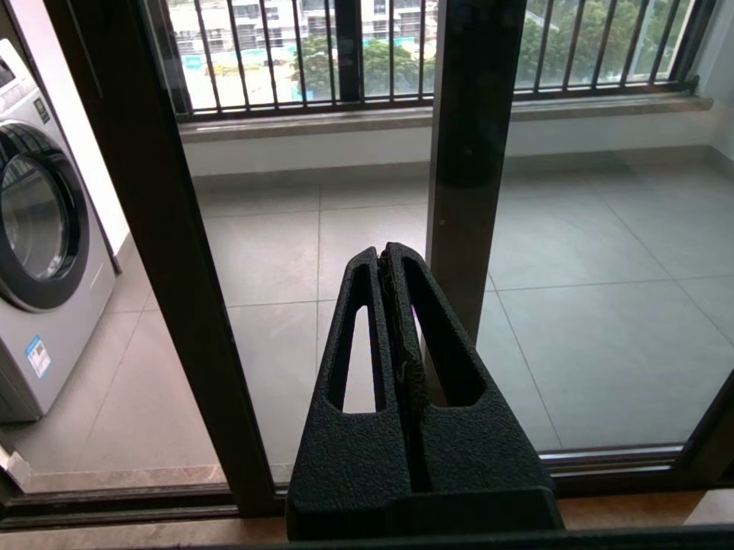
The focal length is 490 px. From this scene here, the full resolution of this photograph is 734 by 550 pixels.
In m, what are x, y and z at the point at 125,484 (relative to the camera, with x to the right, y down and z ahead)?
(-0.606, 0.525, 1.191)

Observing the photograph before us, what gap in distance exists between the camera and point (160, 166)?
21.72 inches

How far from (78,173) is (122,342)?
529 millimetres

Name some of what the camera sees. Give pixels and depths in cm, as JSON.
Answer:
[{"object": "door stile", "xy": [157, 229], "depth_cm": 60.8}]

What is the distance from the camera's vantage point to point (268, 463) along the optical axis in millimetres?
1007

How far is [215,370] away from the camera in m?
0.786

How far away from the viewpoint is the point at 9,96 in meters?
1.114

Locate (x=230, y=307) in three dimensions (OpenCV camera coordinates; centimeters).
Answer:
(-20.3, 4.8, 72.0)

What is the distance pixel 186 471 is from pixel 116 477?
0.179 metres

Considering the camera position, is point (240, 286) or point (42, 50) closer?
point (240, 286)

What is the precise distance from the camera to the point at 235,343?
76.6 centimetres

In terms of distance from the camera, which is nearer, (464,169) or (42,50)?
(464,169)

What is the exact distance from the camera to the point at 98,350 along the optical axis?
1.489 metres

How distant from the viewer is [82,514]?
112.1 cm

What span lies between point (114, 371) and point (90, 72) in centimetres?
117.4

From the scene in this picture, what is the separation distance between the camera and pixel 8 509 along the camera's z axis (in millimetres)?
1114

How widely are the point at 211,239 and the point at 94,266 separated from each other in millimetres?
1126

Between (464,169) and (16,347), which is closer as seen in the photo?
(464,169)
